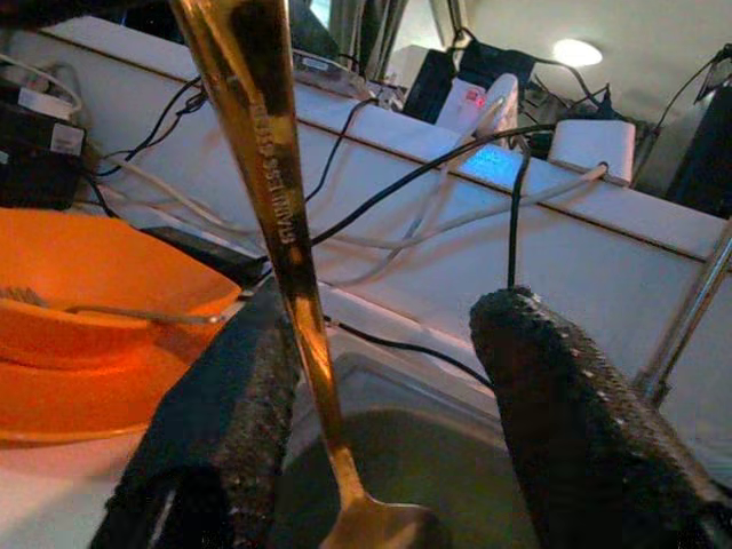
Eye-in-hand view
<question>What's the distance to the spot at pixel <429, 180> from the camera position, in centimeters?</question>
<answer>About 46.7 cm from the camera.</answer>
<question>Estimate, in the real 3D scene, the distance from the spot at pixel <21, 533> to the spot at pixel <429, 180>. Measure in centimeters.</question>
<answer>Around 40.2 cm, point to point.</answer>
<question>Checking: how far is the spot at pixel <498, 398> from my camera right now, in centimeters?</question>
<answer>It's 9.1 cm away.</answer>
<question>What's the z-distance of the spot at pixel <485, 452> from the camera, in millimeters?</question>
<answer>Depth: 390 mm.</answer>
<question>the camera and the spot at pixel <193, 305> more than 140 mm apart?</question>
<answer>yes</answer>
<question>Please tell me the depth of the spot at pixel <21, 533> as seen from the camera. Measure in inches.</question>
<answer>The spot at pixel <21, 533> sits about 6.9 in away.</answer>
